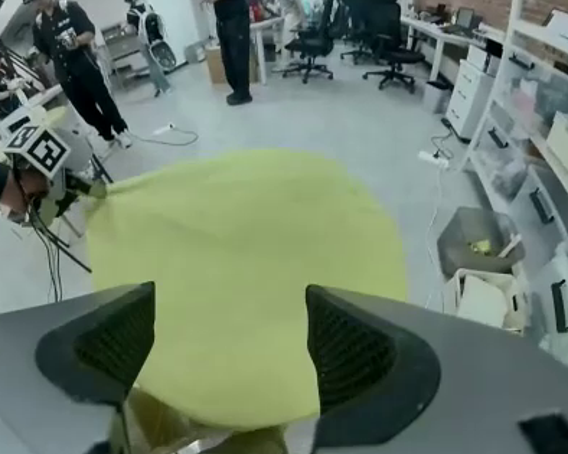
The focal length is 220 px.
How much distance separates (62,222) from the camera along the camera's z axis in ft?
3.597

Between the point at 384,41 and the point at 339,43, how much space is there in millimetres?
2486

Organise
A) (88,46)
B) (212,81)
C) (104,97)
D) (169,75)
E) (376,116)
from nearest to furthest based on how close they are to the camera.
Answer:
(88,46) < (104,97) < (376,116) < (212,81) < (169,75)

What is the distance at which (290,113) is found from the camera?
1962mm

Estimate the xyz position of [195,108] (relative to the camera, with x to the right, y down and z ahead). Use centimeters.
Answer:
(-99.4, -136.1, 214.1)

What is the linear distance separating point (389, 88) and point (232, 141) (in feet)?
6.805

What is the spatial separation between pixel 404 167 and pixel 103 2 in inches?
217.42

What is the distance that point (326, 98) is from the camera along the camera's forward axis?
6.999 feet

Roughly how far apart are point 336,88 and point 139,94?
317.1cm

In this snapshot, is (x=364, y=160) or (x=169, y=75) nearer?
(x=364, y=160)

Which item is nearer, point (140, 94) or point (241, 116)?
point (241, 116)

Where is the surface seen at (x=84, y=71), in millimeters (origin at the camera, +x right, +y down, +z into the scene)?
(-1532, -1187, 977)

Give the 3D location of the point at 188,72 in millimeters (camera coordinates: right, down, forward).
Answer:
(-1697, -2861, 3158)

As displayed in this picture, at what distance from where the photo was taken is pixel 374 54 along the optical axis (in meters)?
2.067

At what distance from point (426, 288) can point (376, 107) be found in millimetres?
1787

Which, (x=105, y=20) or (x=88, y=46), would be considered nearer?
(x=88, y=46)

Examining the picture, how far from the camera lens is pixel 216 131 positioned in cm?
181.8

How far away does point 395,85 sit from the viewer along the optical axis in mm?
2358

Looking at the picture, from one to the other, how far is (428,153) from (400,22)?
1.891m

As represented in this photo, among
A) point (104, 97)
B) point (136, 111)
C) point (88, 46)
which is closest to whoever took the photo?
point (88, 46)

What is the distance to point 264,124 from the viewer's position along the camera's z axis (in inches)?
72.82

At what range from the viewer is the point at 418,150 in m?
1.589

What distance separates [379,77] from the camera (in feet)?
8.287
